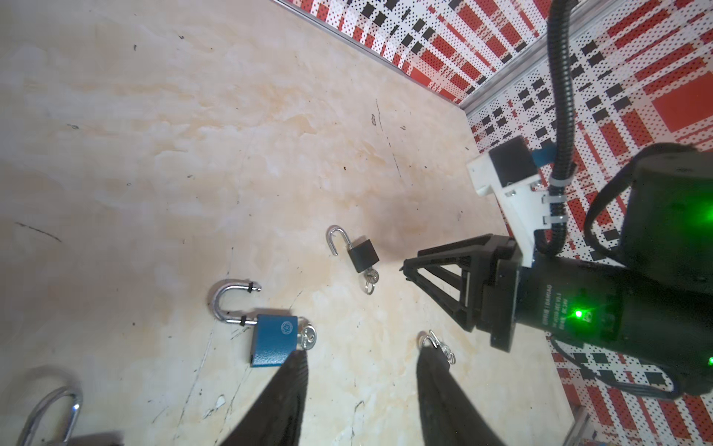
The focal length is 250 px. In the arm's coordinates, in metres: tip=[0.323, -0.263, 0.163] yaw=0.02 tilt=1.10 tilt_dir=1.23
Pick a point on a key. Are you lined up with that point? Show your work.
Key: pixel (306, 338)
Where the gripper would land, going straight down: (254, 370)
Error right in the image ~ 0.042 m
Error up in the image ~ 0.024 m
Image right, in the arm's axes = (cos(yaw), sin(yaw)) = (cos(0.02), sin(0.02)) = (1.000, 0.020)
Image up, in the arm's axes = (-sin(yaw), cos(yaw)) = (-0.020, 1.000)
Move = error right * image right + error up * image up = 0.042 * (1.000, 0.020) + 0.024 * (-0.020, 1.000) = (0.042, 0.025) m
New position = tip + move = (0.323, -0.263) + (0.042, 0.025) = (0.365, -0.238) m
Length of the move = sqrt(0.042**2 + 0.025**2) = 0.049 m
Lined up (within 0.02 m)? 0.049 >= 0.02, so no
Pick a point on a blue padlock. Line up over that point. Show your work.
Blue padlock: pixel (273, 339)
Where the gripper would land, going straight down: (254, 370)
Error right in the image ~ 0.010 m
Error up in the image ~ 0.021 m
Image right, in the arm's axes = (cos(yaw), sin(yaw)) = (cos(0.02), sin(0.02)) = (1.000, 0.020)
Image up, in the arm's axes = (-sin(yaw), cos(yaw)) = (-0.020, 1.000)
Move = error right * image right + error up * image up = 0.010 * (1.000, 0.020) + 0.021 * (-0.020, 1.000) = (0.010, 0.021) m
New position = tip + move = (0.323, -0.263) + (0.010, 0.021) = (0.333, -0.242) m
Length of the move = sqrt(0.010**2 + 0.021**2) = 0.023 m
Lined up to begin with (within 0.02 m)? 0.023 >= 0.02, so no
